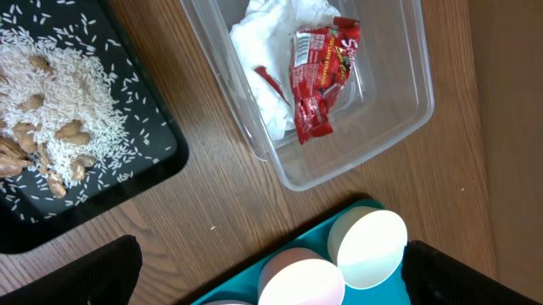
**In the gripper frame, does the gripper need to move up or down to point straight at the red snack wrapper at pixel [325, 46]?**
up

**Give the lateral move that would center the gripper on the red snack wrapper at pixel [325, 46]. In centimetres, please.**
5.2 to the right

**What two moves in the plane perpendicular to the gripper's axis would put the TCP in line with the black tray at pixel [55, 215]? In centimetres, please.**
21.9 to the left; 10.6 down

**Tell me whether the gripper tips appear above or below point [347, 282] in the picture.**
above

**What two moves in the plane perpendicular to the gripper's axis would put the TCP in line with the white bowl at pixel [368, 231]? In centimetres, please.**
12.9 to the right; 18.3 down

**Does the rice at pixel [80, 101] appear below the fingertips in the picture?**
no

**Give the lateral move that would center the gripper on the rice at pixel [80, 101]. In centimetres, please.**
17.9 to the left

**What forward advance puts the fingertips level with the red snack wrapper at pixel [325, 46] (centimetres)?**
21.9

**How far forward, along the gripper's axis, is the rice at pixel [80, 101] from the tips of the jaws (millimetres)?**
179

